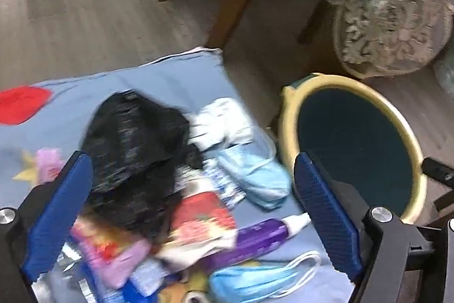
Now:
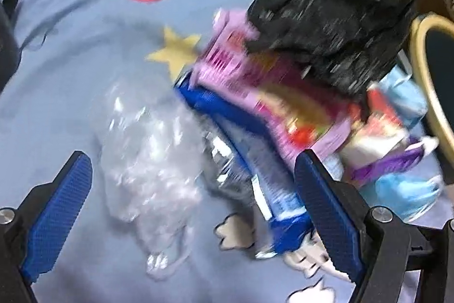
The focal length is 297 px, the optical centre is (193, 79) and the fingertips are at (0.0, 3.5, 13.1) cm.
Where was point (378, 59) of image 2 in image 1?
[153, 190]
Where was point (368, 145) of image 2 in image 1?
[176, 255]
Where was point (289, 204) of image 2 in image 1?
[115, 299]
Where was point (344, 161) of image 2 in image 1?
[165, 264]
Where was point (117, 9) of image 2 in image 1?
out of view
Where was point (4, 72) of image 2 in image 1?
out of view
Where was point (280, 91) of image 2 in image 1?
[92, 215]
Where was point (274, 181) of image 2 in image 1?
[104, 281]
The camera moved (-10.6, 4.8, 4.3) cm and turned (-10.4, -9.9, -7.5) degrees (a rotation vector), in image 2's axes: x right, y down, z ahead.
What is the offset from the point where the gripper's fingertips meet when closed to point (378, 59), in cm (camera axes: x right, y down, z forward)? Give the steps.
Match in image 1: (153, 190)
Lens distortion: too large to triangulate
Estimated depth: about 14.6 cm
Right of the camera: about 10.6 cm
Down from the camera: about -1.2 cm
From the fingertips = (right, down, depth) - fingertips = (10.6, -1.2, 14.6) - (0.0, 3.5, 13.1) = (10.6, -4.7, 1.5) cm
Between the fingers? no
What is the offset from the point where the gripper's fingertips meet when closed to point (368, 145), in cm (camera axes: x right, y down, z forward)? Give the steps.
Match in image 1: (176, 255)
Lens distortion: too large to triangulate
Estimated depth: about 16.8 cm
Right of the camera: about 11.6 cm
Down from the camera: about 4.4 cm
From the fingertips = (right, down, depth) - fingertips = (11.6, 4.4, 16.8) - (0.0, 3.5, 13.1) = (11.6, 0.9, 3.7) cm
Between the fingers? no
